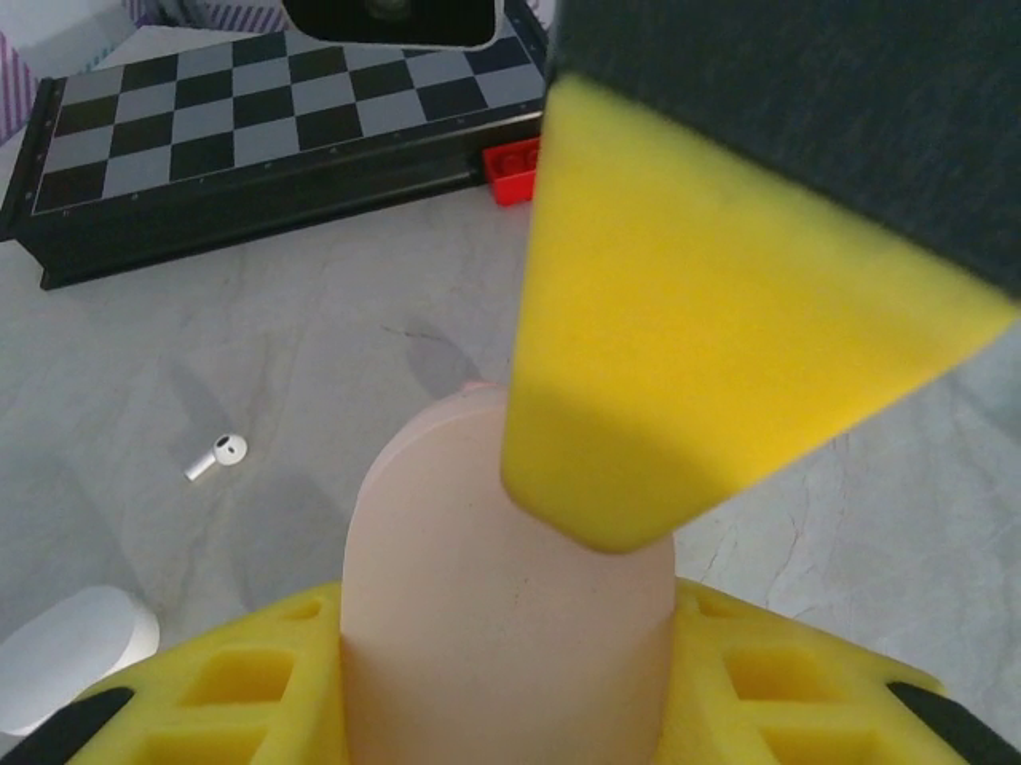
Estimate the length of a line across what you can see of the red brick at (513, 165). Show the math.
Actual size ≈ 3.7 cm
Edge pixels: (509, 144), (521, 202)
Apparent size = √((521 - 509)² + (202 - 144)²) = 59 px
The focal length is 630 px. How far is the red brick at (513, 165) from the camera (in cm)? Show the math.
Depth = focal length · actual size / apparent size = 630 · 3.7 / 59 = 39.5 cm
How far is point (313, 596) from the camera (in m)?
0.082
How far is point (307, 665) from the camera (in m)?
0.066
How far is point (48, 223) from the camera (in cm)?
35.8
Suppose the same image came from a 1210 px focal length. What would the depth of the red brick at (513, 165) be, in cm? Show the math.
Depth = focal length · actual size / apparent size = 1210 · 3.7 / 59 = 75.9 cm
